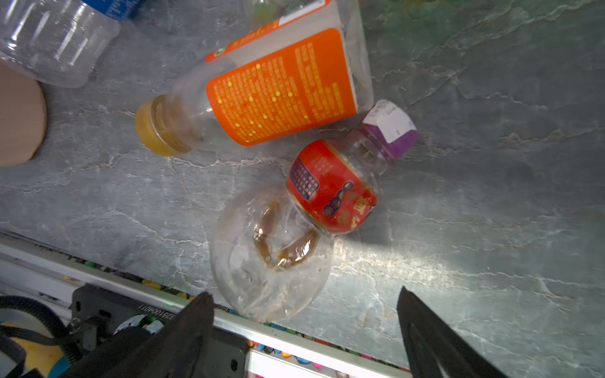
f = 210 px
Input: remaining fingertip advance to the colourful label @ (337, 198)? (Unit: centimetres) Digits only.
Output: 3.3
Input: teleop check: sideways distance from claw to the colourful label @ (337, 198)? (Unit: centimetres) Digits only. Use signs: + is right.
Output: 1.7
Input: In the gripper's own coordinates, how far up or down is the colourful label @ (337, 198) from its approach axis? (Unit: centimetres) Digits only. Count up as positive.
Output: 3.2
